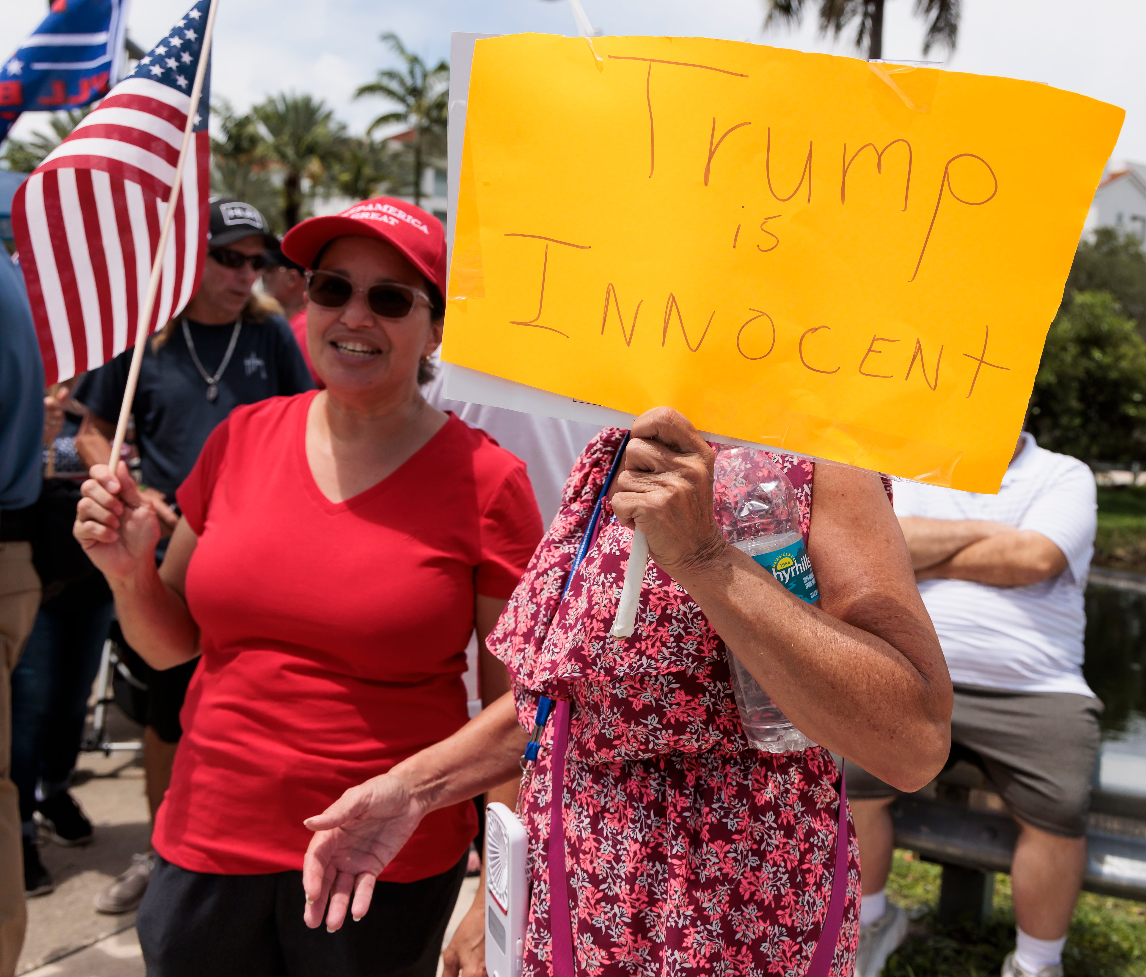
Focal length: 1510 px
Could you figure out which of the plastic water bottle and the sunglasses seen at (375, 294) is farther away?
the sunglasses
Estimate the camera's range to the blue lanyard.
1.31 m
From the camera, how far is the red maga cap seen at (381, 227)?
1.59 m
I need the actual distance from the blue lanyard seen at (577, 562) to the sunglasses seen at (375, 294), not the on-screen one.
0.47 m
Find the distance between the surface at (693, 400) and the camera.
1.17 m
